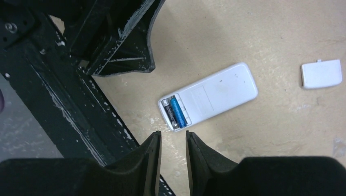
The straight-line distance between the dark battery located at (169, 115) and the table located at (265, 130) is 14.4 cm.
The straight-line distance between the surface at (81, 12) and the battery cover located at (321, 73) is 29.0 cm.
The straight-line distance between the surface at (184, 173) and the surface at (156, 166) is 18.7 cm.
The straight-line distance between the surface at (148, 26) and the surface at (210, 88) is 12.6 cm.
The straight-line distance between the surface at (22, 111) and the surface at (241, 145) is 34.4 cm.
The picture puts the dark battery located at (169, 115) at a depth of 25.2 cm.
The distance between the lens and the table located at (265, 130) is 25.9 cm.
